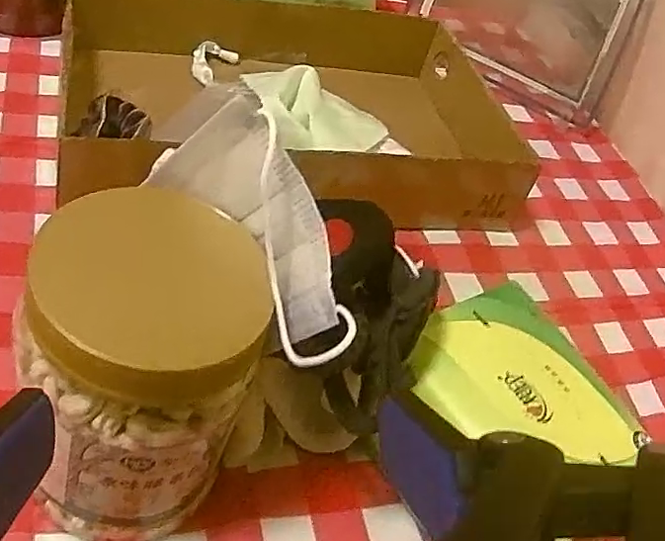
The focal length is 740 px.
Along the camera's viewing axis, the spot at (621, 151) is 72.6 centimeters out.
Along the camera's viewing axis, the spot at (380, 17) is 63.4 centimeters out.
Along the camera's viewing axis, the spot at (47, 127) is 50.3 centimeters out.
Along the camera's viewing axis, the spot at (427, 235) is 53.4 centimeters out.
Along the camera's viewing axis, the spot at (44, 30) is 58.1 centimeters out.
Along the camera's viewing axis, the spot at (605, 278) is 56.2 centimeters out.
